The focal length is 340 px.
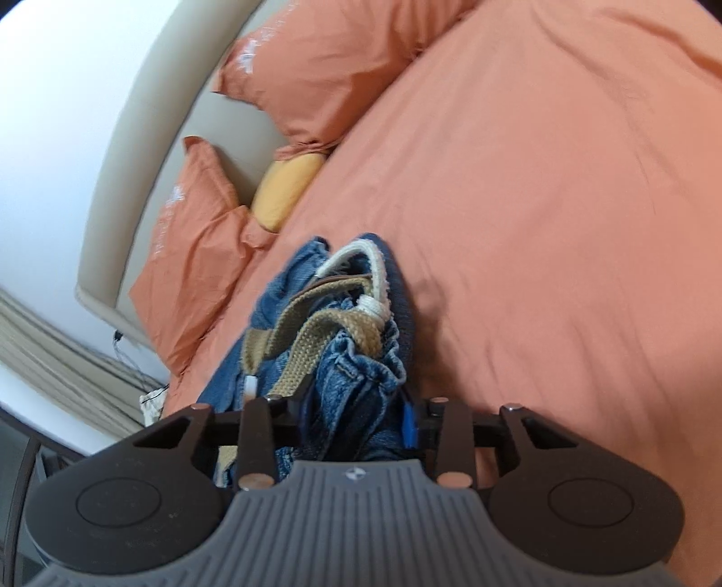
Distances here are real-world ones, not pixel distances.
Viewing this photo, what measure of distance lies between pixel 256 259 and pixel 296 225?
0.199 meters

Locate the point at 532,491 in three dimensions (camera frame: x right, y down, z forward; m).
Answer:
(0.032, 0.035, 0.050)

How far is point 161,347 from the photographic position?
892 mm

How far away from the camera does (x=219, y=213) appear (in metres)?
0.689

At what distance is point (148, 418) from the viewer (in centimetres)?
135.2

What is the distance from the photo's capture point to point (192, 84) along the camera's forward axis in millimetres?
681

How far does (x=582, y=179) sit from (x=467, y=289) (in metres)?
0.073

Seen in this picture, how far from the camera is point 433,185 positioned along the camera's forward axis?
216 mm

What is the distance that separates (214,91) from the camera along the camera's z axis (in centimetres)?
66.3

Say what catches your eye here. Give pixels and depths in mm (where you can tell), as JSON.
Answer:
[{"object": "bunched waistband", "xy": [357, 375], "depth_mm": 108}, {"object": "tan belt", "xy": [325, 334]}, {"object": "beige headboard", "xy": [149, 136], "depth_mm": 745}]

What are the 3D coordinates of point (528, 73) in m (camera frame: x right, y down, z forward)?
(0.122, -0.171, 0.181)

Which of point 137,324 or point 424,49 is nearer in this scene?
point 424,49

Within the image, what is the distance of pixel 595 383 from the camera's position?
0.079 meters

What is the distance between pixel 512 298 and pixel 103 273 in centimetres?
140.0

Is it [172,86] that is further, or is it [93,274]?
[93,274]

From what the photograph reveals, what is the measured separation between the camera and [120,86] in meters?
0.650

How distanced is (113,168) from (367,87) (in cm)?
83.4

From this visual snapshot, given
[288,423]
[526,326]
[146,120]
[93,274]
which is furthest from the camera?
[93,274]
